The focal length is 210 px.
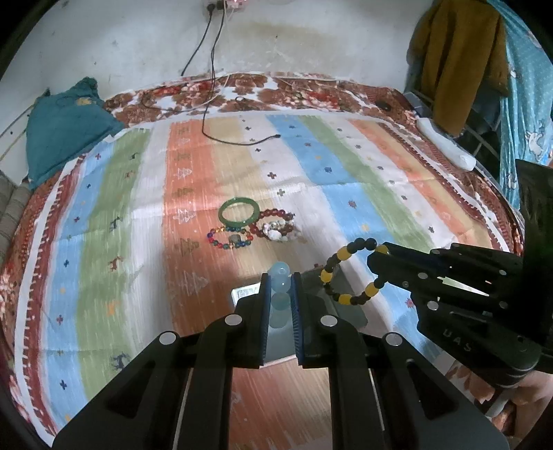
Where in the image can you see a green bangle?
(239, 212)

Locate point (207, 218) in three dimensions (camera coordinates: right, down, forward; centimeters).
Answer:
(-12.6, -1.7, 35.6)

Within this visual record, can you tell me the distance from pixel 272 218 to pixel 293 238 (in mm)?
53

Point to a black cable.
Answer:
(244, 144)

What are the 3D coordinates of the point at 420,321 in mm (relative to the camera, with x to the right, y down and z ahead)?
(75, 49, 87)

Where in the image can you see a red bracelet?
(277, 220)

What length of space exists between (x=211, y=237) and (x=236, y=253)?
1.97 inches

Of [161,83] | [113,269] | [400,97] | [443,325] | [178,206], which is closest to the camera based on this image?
[443,325]

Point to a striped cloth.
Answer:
[328,166]

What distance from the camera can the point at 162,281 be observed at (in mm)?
266

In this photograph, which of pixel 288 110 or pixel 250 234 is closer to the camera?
pixel 250 234

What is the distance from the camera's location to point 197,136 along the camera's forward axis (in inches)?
20.12

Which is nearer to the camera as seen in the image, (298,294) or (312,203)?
(298,294)

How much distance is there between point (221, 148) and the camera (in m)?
0.49

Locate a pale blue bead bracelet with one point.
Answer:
(278, 271)

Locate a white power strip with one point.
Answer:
(446, 145)

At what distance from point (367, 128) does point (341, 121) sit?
0.11 meters

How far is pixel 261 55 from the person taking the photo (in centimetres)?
74.3

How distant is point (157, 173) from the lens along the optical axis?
407 mm

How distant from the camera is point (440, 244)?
0.39 m

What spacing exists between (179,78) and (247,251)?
0.90m

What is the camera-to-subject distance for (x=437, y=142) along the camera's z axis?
2.566 ft

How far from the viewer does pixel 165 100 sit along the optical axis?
0.63 m
